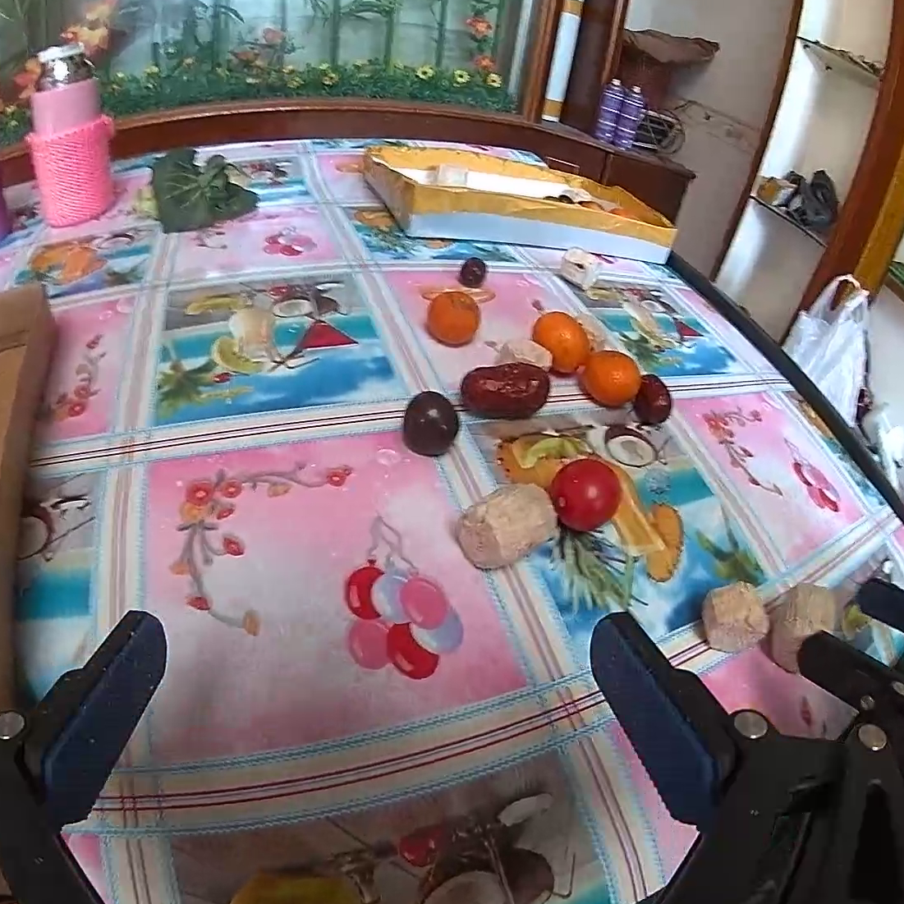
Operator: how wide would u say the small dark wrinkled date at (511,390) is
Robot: The small dark wrinkled date at (511,390): about 0.026 m.
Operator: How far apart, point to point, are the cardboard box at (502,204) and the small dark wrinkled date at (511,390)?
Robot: The distance is about 0.229 m.
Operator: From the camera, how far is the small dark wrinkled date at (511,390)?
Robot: Its depth is about 0.227 m.
